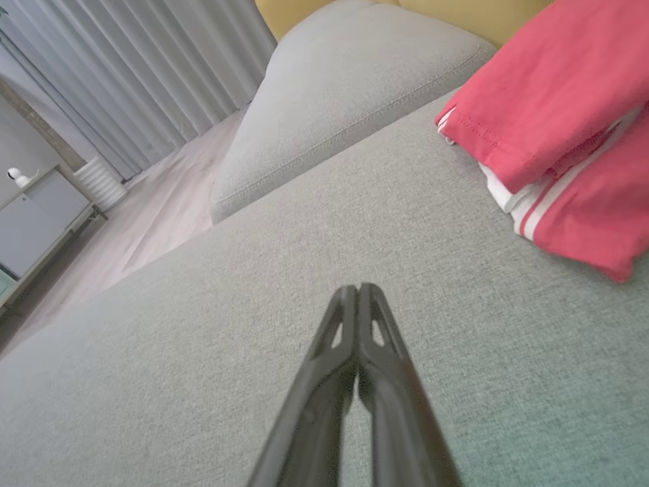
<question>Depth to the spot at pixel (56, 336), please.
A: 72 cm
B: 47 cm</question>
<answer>B</answer>
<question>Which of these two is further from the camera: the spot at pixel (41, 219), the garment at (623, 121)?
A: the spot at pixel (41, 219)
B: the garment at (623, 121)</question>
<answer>A</answer>
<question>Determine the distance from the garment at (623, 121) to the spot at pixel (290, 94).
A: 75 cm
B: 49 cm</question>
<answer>A</answer>
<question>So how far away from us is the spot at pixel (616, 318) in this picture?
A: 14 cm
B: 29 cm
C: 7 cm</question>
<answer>A</answer>
